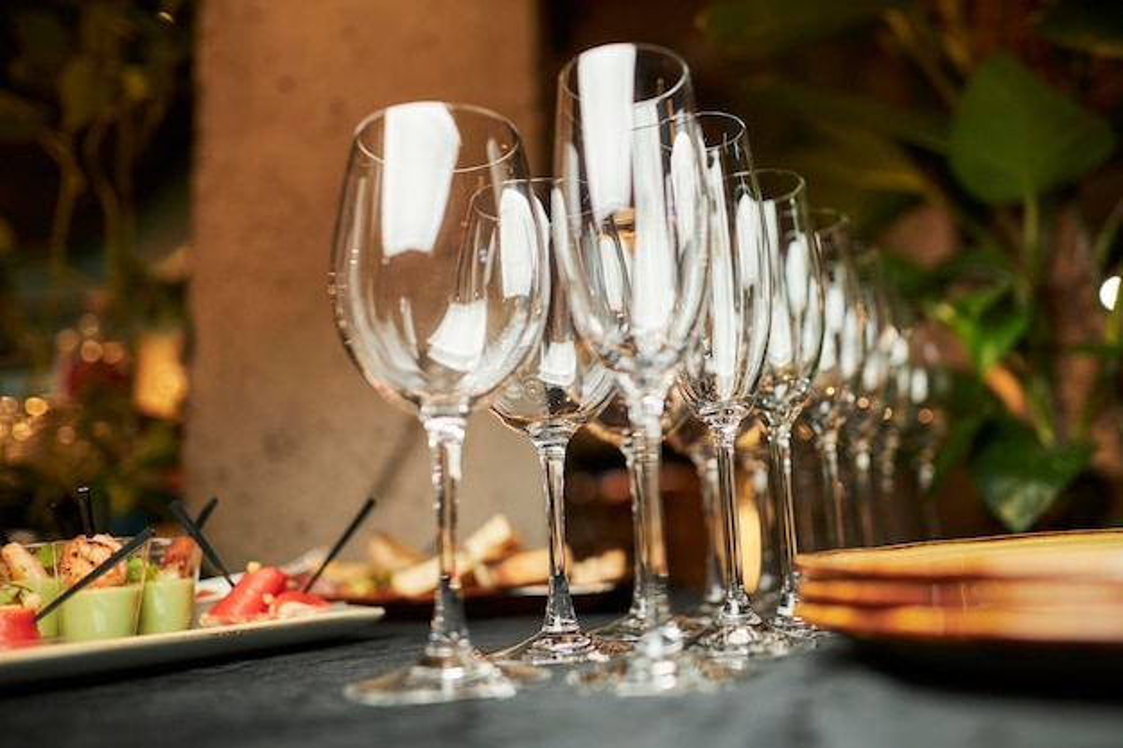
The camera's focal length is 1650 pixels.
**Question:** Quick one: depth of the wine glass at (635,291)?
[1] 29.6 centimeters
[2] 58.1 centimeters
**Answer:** 2

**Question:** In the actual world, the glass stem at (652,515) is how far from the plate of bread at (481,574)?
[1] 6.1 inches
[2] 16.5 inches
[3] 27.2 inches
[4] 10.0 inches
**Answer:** 2

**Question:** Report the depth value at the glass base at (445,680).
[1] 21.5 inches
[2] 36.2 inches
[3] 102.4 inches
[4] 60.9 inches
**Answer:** 1

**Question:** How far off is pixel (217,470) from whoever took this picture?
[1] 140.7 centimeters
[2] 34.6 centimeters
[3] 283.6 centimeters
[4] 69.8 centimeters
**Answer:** 1

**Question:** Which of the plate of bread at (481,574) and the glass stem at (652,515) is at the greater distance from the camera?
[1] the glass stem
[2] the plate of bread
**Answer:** 2

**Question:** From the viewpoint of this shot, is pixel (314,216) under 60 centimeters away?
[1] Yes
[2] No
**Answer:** 2

